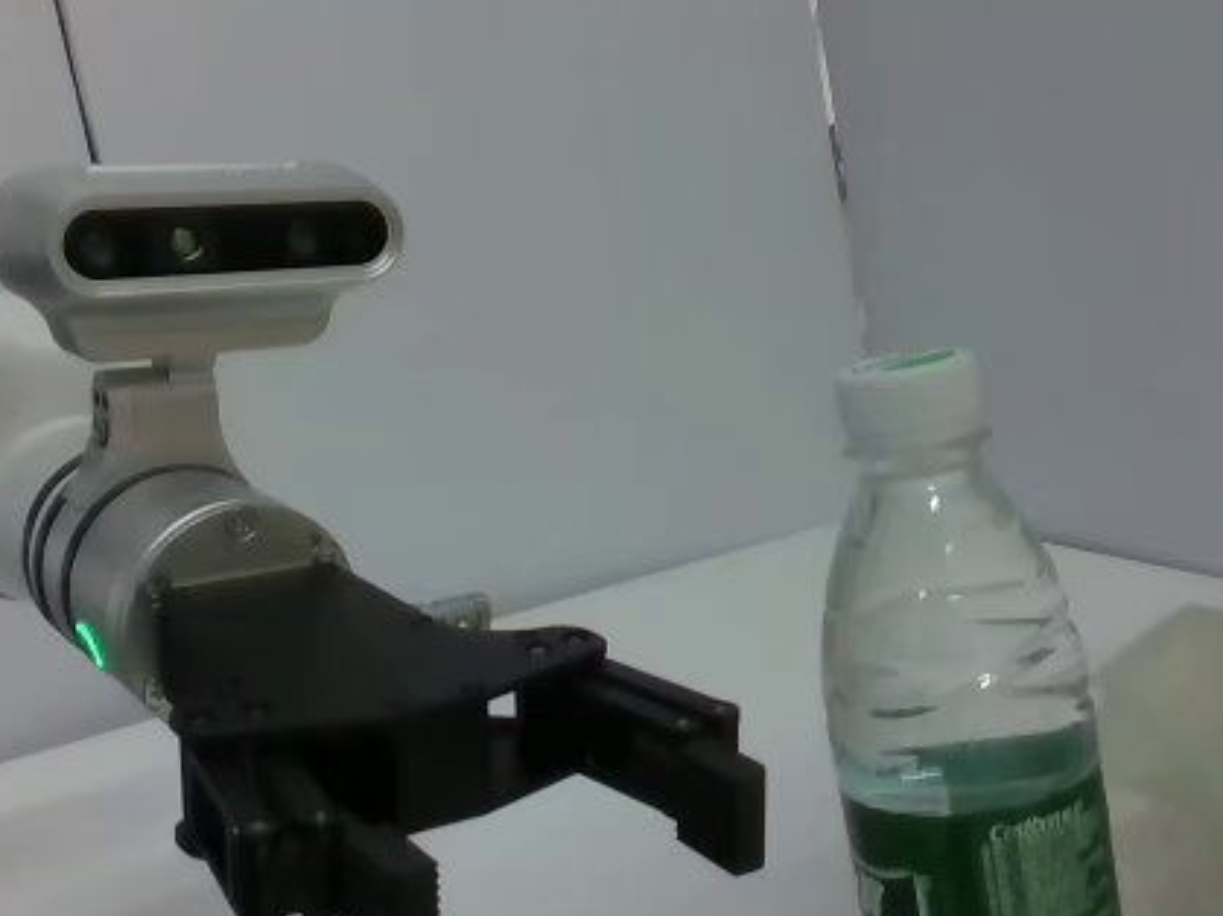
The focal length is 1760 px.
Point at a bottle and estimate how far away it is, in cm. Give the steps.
Location: (958, 684)
Opposite edges: (835, 769), (1094, 730)
Size in pixels = √((1094 − 835)² + (769 − 730)²) = 262 px
Real size ≈ 5.8 cm
Distance from the camera = focal length × real size / size in pixels = 1760 × 5.8 / 262 = 39.0 cm
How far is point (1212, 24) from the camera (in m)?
0.717
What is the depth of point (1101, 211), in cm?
80.8
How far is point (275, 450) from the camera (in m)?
0.915
